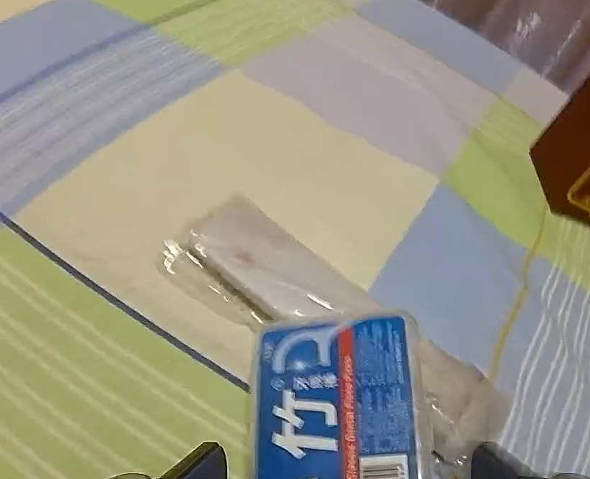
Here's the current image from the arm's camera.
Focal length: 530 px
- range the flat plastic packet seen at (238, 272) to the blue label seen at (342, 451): 9.8 cm
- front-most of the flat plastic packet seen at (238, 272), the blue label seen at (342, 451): The blue label
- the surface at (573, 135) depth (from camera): 32.1 cm
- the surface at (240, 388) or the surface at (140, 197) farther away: The surface at (140, 197)
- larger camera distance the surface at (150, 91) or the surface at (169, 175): The surface at (150, 91)
